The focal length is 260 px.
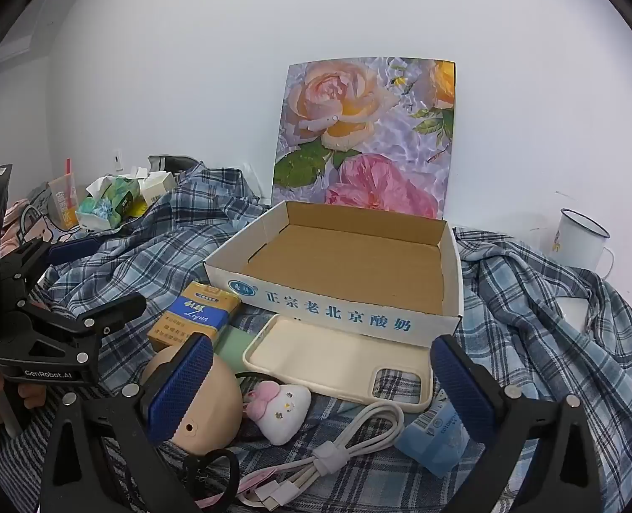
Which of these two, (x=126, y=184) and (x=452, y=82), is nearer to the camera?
(x=452, y=82)

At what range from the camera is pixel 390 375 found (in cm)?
17.9

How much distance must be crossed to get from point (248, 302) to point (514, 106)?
509mm

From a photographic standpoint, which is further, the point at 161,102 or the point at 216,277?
the point at 161,102

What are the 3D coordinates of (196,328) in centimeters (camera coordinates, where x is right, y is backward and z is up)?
(-9.9, -19.2, -5.9)

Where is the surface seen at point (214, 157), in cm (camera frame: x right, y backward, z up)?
(-26.0, -58.9, 25.3)

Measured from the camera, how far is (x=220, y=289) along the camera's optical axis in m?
0.250

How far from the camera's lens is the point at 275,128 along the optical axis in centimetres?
49.3

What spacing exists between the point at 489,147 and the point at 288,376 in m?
0.460

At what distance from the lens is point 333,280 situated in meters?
0.278

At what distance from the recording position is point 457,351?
8.2cm

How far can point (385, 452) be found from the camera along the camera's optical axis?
126 millimetres

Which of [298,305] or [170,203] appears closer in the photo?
[298,305]

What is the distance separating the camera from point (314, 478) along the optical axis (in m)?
0.106

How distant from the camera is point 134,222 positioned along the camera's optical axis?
39.2cm

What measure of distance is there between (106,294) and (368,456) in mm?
365

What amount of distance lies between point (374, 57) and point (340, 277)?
0.361 metres

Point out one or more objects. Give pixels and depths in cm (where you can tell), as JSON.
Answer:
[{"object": "black hair tie", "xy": [214, 469]}, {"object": "cream phone case", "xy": [342, 360], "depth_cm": 19.5}, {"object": "white enamel mug", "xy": [579, 241]}, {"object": "pale blue packet", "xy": [434, 438], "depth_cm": 10.8}, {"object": "rose-printed board", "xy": [367, 136], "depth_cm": 36.2}, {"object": "bundled white cable", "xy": [342, 451]}]
